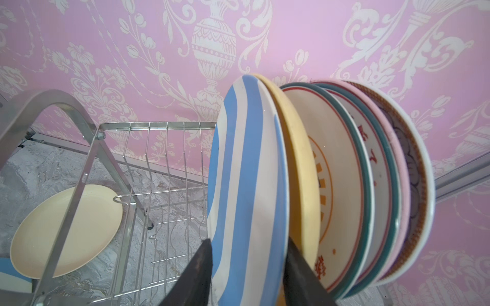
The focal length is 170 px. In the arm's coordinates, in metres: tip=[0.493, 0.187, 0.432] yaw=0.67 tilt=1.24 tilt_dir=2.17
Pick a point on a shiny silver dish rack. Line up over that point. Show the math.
Shiny silver dish rack: pixel (133, 201)
Going straight down, the gripper lands at: (224, 279)
Offset right in the picture: about -0.174 m
Offset up in the picture: about 0.140 m
Picture right, in the arm's axes = (cos(yaw), sin(yaw)) = (cos(0.67), sin(0.67)) = (0.784, 0.621)
Picture up, in the arm's axes = (-sin(yaw), cos(yaw)) = (-0.621, 0.784)
Move = offset right * picture right + offset up * picture up = -0.174 * (0.784, 0.621) + 0.140 * (-0.621, 0.784) = (-0.223, 0.002) m
Target = tip + move = (0.493, 0.187) + (-0.223, 0.002) = (0.270, 0.189) m
Length of the move = sqrt((-0.223)^2 + 0.002^2) = 0.223 m
Already lined up (within 0.02 m)? 0.223 >= 0.02, so no
